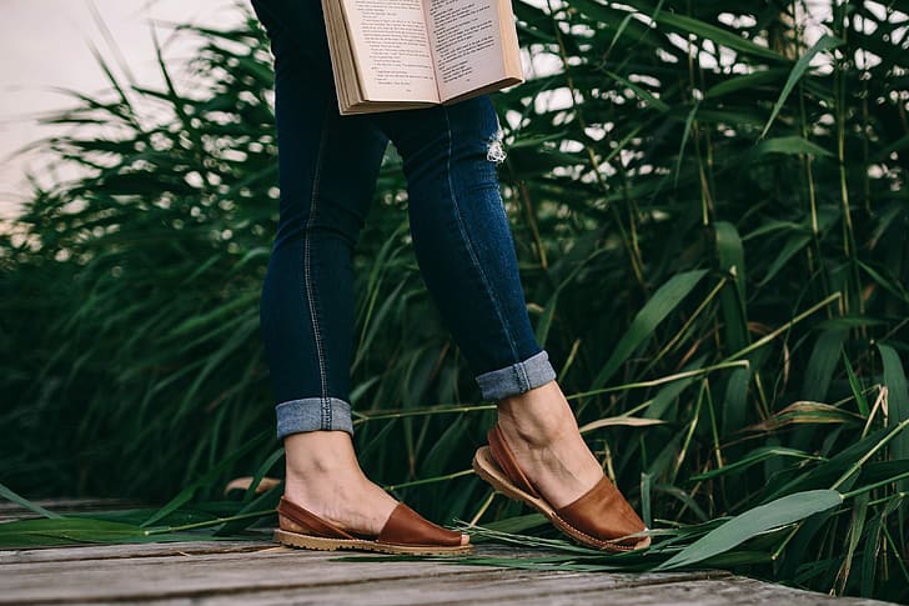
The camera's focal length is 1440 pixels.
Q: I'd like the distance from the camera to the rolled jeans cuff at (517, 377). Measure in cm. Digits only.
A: 176.7
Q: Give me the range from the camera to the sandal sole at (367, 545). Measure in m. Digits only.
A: 1.764
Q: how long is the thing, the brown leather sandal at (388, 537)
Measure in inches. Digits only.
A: 9.4
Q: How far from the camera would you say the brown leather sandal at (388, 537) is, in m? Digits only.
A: 1.752
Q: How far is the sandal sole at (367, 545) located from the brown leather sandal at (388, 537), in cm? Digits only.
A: 3.2
